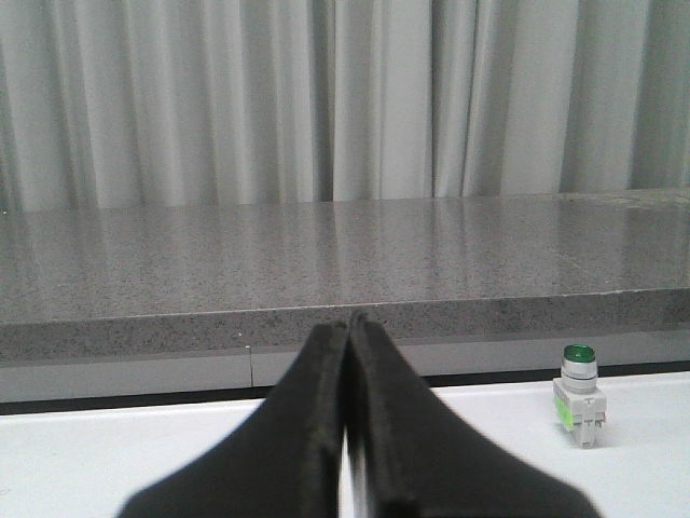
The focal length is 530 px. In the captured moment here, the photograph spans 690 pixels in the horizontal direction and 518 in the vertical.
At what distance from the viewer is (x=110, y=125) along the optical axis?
110.3cm

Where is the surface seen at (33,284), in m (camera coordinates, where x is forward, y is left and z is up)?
(0.623, 0.364, -0.057)

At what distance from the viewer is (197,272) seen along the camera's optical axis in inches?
25.47

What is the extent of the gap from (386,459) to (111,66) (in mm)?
1181

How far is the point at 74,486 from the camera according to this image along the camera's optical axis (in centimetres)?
41.9

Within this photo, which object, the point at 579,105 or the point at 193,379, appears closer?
the point at 193,379

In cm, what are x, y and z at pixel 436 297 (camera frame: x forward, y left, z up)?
(53.5, -9.1, -6.3)

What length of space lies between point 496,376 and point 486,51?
0.76m

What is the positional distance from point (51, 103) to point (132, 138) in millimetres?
171

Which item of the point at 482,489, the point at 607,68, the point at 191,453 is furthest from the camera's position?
the point at 607,68

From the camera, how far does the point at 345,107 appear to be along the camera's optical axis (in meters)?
1.10

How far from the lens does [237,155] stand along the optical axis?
1119 millimetres

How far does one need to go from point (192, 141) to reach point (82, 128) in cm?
22.4

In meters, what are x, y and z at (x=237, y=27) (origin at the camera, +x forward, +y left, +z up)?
(1.043, 0.212, 0.406)

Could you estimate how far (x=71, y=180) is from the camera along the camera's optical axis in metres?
1.14

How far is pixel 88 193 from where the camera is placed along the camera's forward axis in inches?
45.17

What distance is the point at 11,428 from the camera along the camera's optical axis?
0.50 m

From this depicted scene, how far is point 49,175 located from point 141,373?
76.7cm

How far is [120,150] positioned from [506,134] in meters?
0.84

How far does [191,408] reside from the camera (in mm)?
526

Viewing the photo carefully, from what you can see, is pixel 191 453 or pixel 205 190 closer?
pixel 191 453

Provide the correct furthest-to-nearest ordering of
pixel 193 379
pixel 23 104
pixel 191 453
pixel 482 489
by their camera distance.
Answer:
pixel 23 104 → pixel 193 379 → pixel 191 453 → pixel 482 489

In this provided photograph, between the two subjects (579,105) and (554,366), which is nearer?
(554,366)
